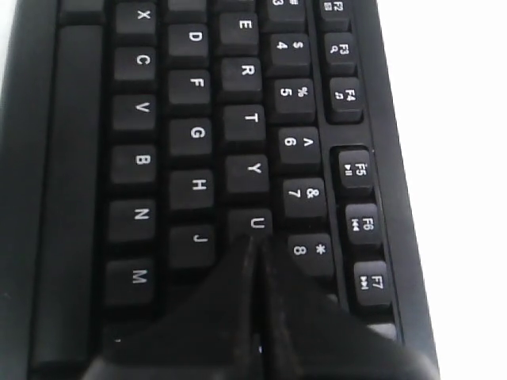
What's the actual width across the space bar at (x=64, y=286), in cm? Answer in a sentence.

Width-wise, the space bar at (x=64, y=286) comes in at 1.6 centimeters.

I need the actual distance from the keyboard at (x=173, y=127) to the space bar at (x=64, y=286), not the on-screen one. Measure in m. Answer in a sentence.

The straight-line distance between the keyboard at (x=173, y=127) and the space bar at (x=64, y=286) is 0.061 meters.

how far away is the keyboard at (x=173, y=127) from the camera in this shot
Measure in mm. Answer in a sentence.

The z-distance from the camera to the keyboard at (x=173, y=127) is 135 millimeters.

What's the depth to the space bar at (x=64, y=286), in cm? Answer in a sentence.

From the viewpoint of this photo, the space bar at (x=64, y=286) is 12.0 centimeters away.

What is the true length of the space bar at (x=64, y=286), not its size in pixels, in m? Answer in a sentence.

From one end to the other, the space bar at (x=64, y=286) is roughly 0.113 meters.

